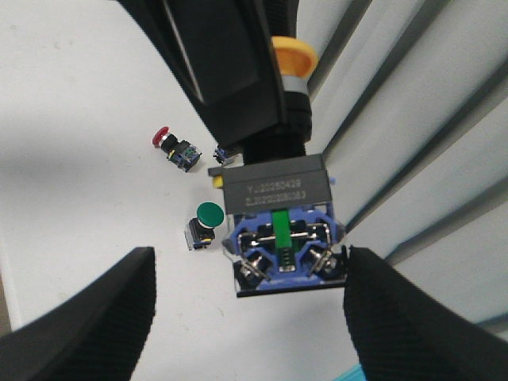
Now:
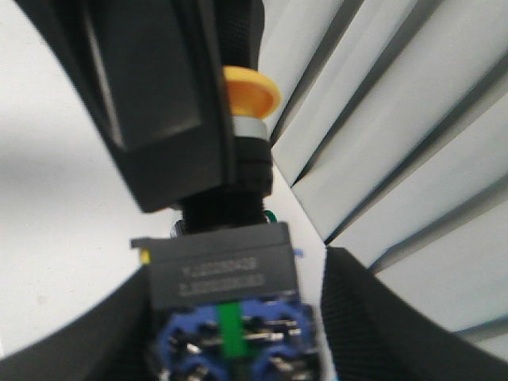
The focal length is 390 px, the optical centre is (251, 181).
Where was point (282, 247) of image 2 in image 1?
moved
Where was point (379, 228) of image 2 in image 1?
[386, 225]
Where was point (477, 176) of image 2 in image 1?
[483, 175]
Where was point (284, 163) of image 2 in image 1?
hidden
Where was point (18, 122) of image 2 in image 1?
[36, 123]
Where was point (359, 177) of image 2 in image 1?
[367, 176]
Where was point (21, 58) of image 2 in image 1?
[38, 60]
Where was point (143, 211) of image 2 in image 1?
moved
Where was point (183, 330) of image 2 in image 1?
moved
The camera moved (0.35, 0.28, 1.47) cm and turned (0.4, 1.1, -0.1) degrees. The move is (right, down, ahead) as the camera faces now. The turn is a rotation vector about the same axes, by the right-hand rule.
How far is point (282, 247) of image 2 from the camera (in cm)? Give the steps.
Match in image 1: it moved, so can't triangulate
Estimated depth ~ 9.1 cm
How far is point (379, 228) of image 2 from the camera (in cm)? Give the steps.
Match in image 1: (386, 225)
Lens distortion: small
With the camera's turn undone = (386, 225) rotated by (-0.4, -1.1, 0.1) degrees = (378, 228)
Disparity in x = 378 - 379 = -1 px, too small to triangulate
Estimated depth ~ 56.3 cm
